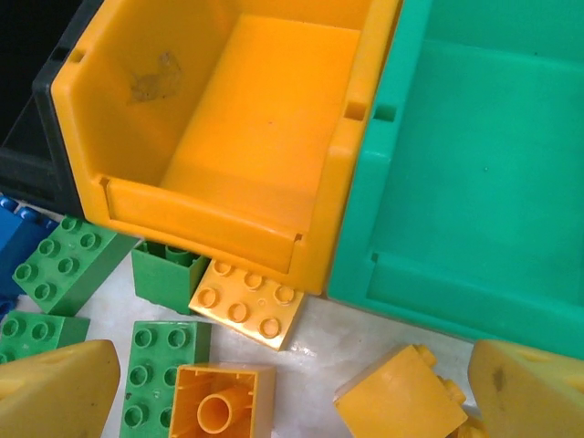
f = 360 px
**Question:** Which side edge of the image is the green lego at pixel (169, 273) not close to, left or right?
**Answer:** right

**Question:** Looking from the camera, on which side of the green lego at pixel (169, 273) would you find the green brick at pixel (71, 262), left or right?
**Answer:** left

